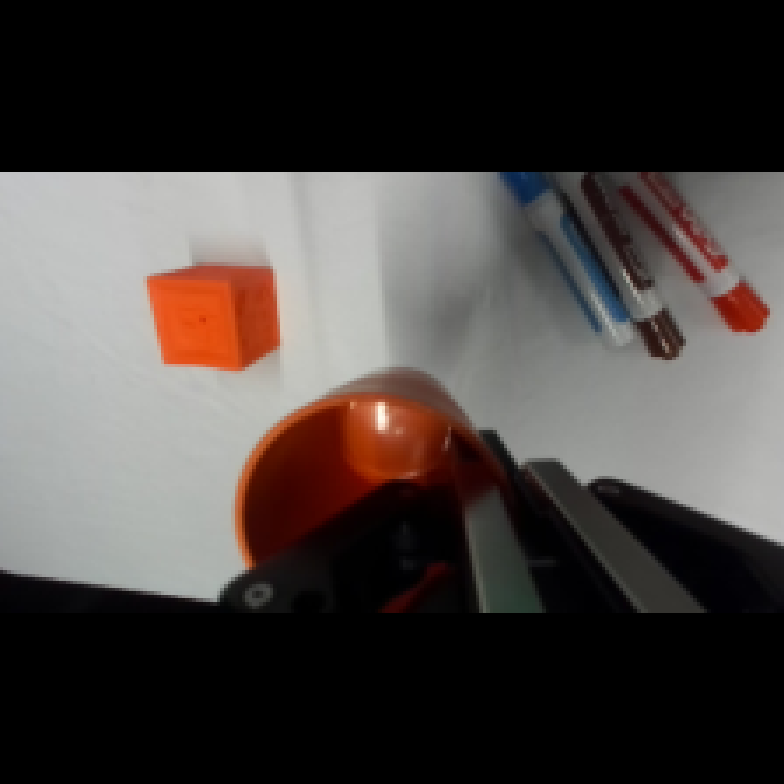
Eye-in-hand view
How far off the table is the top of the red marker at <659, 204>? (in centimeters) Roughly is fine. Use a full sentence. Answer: The top of the red marker at <659, 204> is 2 centimeters above the table.
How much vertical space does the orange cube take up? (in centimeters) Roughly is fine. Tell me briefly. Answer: As it sits, the orange cube is 5 centimeters tall.
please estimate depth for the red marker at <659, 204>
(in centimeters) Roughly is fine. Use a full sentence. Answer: Seen from the camera, the red marker at <659, 204> lies at a depth of 21 centimeters.
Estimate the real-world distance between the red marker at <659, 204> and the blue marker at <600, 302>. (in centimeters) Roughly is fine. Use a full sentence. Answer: The straight-line distance between the red marker at <659, 204> and the blue marker at <600, 302> is 5 centimeters.
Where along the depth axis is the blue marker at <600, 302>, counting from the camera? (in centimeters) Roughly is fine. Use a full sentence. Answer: The image puts the blue marker at <600, 302> at a depth of 23 centimeters.
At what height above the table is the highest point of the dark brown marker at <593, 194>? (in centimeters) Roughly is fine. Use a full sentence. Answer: Measured up from the table, the highest point of the dark brown marker at <593, 194> is at 2 centimeters.
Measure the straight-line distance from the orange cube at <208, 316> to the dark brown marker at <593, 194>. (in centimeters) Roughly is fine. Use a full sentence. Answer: The actual distance between the orange cube at <208, 316> and the dark brown marker at <593, 194> is close to 22 centimeters.
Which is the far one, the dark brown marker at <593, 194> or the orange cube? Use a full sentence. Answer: As for the dark brown marker at <593, 194> and the orange cube, the farther away is the orange cube.
